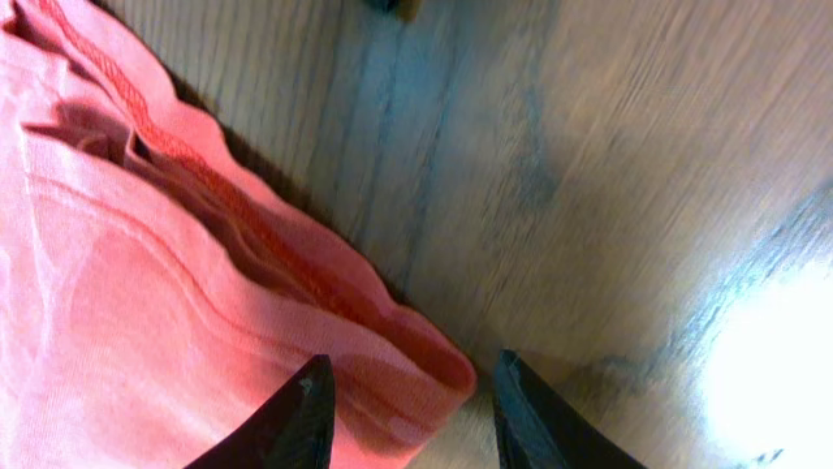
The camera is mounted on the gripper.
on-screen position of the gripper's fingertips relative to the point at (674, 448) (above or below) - Above
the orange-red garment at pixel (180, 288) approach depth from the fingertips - 23 mm
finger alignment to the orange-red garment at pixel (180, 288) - Left: 62 mm, up: 11 mm
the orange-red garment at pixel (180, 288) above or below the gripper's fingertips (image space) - Above
